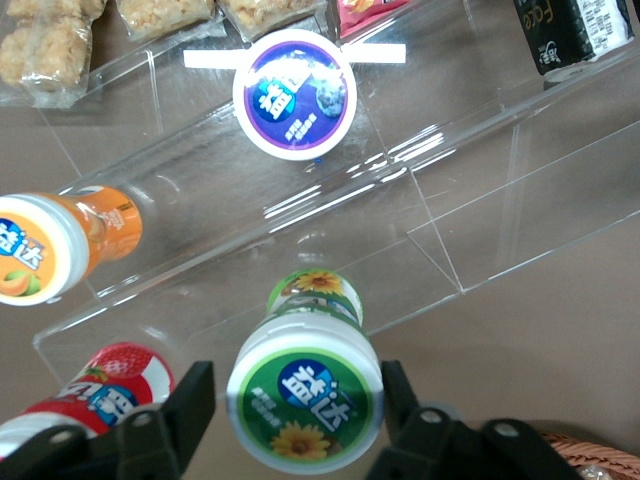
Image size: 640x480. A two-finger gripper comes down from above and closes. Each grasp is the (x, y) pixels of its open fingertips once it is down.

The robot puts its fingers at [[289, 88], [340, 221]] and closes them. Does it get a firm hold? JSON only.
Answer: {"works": false, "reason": "finger_hits_object"}

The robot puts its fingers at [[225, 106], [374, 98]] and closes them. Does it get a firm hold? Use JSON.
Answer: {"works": true}

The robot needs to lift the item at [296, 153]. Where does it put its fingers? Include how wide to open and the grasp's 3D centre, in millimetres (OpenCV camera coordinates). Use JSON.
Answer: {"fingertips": [[237, 144], [365, 63]], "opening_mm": 77, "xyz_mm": [-12, -69, 196]}

